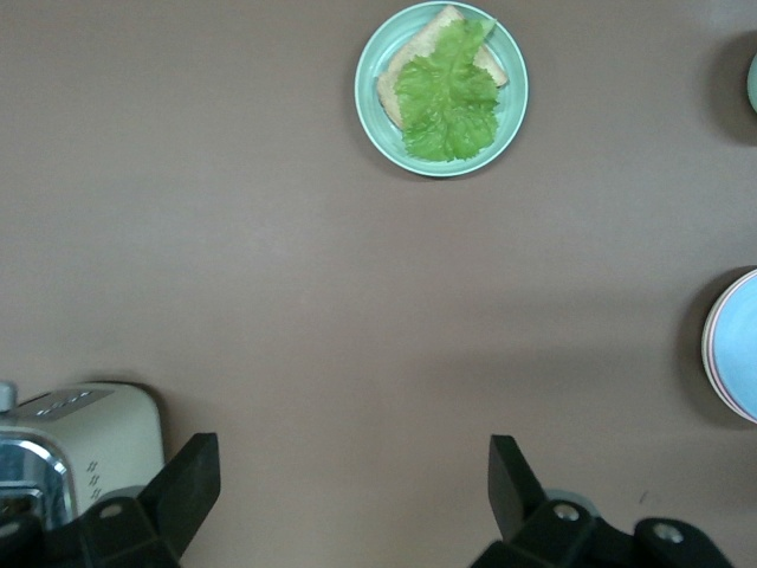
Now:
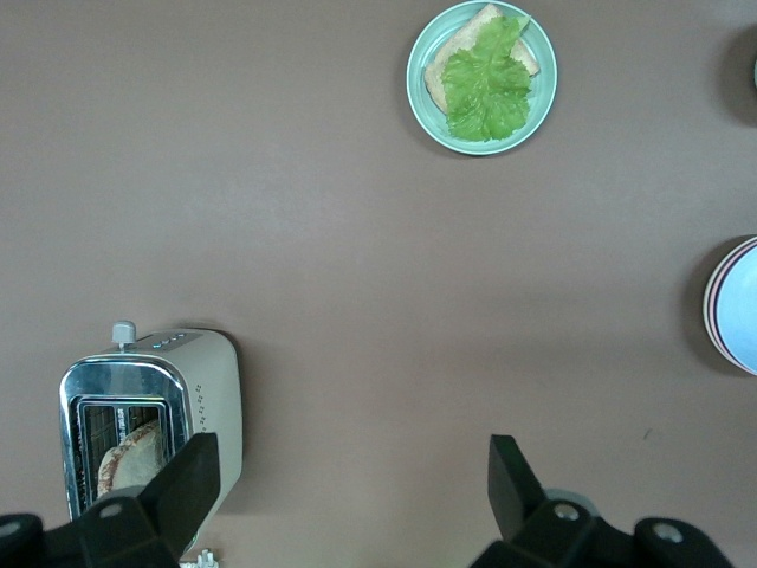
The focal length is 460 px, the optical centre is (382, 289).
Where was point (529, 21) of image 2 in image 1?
[494, 26]
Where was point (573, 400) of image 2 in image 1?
[556, 460]
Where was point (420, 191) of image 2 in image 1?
[374, 218]
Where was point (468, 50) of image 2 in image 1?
[426, 57]
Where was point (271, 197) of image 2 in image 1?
[200, 226]
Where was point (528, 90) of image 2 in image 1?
[495, 103]
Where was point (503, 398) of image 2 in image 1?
[475, 458]
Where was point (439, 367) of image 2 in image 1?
[399, 424]
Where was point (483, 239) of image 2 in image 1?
[448, 274]
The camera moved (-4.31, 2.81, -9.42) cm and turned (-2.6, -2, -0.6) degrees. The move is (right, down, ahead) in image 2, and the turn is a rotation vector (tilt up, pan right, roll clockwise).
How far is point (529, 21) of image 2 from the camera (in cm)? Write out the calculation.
Same point in image 1: (494, 26)
Lens distortion: small
With the camera's turn undone = (494, 26) rotated by (2.6, 2, 0.6) degrees = (518, -4)
Disparity in y = -4 - 21 = -25 px
Pixels from centre = -4 - 289 = -293 px
Depth = (focal length * move down - pixels from centre * move ahead) / disparity = (460 * 2.81 - (-293) * (-9.42)) / (-25) = (1292.6 - 2760.06) / (-25) = -1467.46 / (-25) = 58.7 cm
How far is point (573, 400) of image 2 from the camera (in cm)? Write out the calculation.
Same point in image 1: (556, 460)
Lens distortion: small
With the camera's turn undone = (556, 460) rotated by (2.6, 2, 0.6) degrees = (570, 441)
Disparity in y = 441 - 400 = 41 px
Pixels from centre = 441 - 289 = 152 px
Depth = (focal length * move down - pixels from centre * move ahead) / disparity = (460 * 2.81 - 152 * (-9.42)) / 41 = (1292.6 - (-1431.84)) / 41 = 2724.44 / 41 = 66.4 cm
